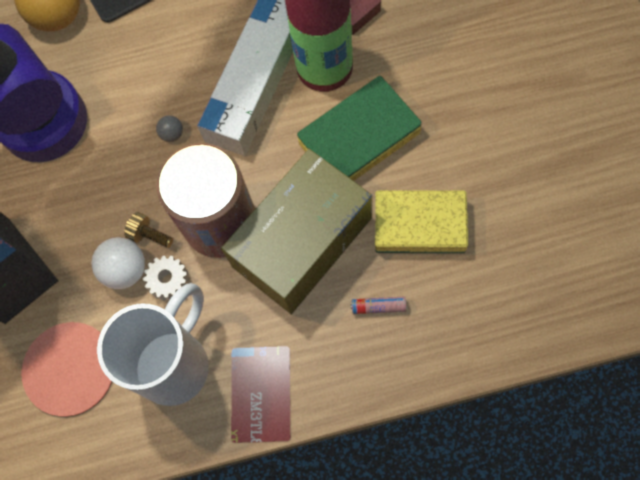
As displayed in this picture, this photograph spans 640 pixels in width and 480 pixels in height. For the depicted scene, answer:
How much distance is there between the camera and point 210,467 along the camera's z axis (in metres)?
0.741

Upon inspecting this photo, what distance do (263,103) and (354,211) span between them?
0.168 metres

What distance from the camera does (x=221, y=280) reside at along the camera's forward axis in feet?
2.601

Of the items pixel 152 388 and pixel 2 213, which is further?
pixel 2 213

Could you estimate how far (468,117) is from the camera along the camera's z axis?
0.830m

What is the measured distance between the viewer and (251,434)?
74.6 centimetres

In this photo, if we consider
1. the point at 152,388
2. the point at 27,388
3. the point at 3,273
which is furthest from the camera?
the point at 27,388

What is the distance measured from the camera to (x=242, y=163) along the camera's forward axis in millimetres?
829

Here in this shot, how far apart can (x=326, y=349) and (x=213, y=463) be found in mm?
144

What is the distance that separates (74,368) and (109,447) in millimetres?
81

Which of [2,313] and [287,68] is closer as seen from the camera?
[2,313]

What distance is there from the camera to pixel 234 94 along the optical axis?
810mm

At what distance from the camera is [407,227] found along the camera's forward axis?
0.772 m

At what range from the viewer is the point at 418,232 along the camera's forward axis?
77.0 cm

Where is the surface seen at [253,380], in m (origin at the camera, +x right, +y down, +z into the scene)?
(-0.061, 0.129, 0.760)

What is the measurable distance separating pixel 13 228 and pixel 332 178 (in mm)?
313

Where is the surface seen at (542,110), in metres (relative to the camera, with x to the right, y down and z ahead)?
(0.223, -0.130, 0.827)
